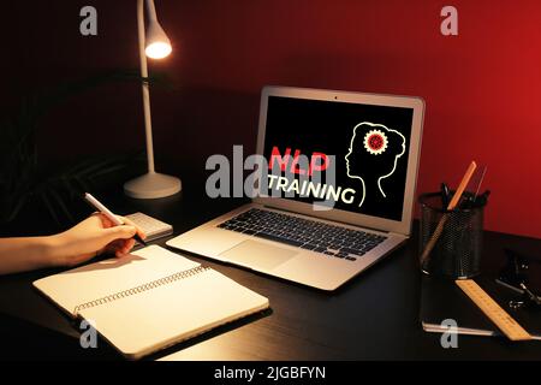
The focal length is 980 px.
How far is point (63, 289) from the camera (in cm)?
139.8
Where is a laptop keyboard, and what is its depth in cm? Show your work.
Location: (304, 234)
Edge pixels: (218, 225), (378, 244)
Span in the image = √((378 − 218)² + (244 − 225)²) = 161 px
Actual span ≈ 25.8 cm
Distance from the camera = focal length × actual span / span in the image = 980 × 25.8 / 161 = 157.0 cm
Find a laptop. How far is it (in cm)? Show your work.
Location: (321, 188)
Edge pixels: (237, 265), (420, 99)
Span in the image = √((420 − 237)² + (265 − 99)²) = 247 px
Actual span ≈ 40.0 cm
Distance from the camera = focal length × actual span / span in the image = 980 × 40.0 / 247 = 158.7 cm
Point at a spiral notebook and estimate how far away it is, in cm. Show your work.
Location: (149, 298)
Edge pixels: (34, 284), (267, 303)
Span in the image = √((267 − 34)² + (303 − 284)²) = 234 px
Actual span ≈ 32.5 cm
Distance from the camera = focal length × actual span / span in the image = 980 × 32.5 / 234 = 136.1 cm
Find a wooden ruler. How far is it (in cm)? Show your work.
Location: (493, 311)
Edge pixels: (458, 279), (525, 339)
Span in the image = √((525 − 458)² + (339 − 279)²) = 90 px
Actual span ≈ 12.0 cm
Distance from the camera = focal length × actual span / span in the image = 980 × 12.0 / 90 = 130.7 cm
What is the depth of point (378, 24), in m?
1.652
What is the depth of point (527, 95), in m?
1.551
